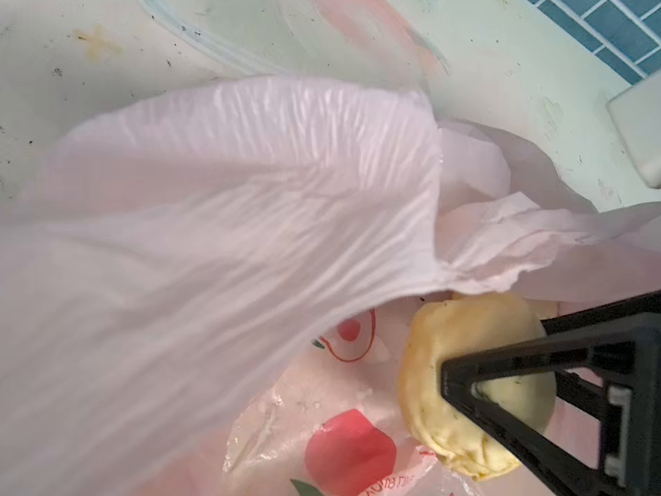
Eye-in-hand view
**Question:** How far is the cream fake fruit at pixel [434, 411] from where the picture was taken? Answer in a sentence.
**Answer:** I'd say 18.5 cm.

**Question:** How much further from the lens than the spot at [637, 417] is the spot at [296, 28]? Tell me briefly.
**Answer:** Around 23.1 cm deeper.

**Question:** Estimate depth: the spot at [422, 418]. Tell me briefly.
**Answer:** Close to 19.0 cm.

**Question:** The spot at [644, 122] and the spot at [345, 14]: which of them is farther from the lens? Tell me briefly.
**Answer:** The spot at [345, 14].

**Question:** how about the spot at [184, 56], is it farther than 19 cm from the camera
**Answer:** yes

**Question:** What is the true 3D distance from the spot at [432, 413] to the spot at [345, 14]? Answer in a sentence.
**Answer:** That's roughly 31.7 cm.

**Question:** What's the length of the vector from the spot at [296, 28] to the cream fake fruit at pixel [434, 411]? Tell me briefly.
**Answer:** Approximately 27.9 cm.

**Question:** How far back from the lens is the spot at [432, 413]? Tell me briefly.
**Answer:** Roughly 18.6 cm.

